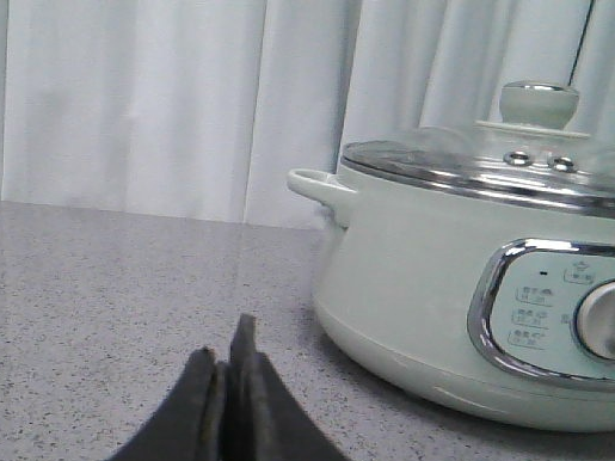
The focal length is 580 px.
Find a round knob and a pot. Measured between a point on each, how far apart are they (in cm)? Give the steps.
Round knob: pixel (539, 106), depth ≈ 36.9 cm
Pot: pixel (449, 300), depth ≈ 31.3 cm
Offset in the image plane ≈ 14.0 cm
Depth offset = 36.9 − 31.3 = 5.6 cm
Distance = √(offset in the image plane² + depth offset²) = √(14.0² + 5.6²) = 15.1 cm
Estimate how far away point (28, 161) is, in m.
0.747
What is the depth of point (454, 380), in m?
0.320
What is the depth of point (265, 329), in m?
0.446
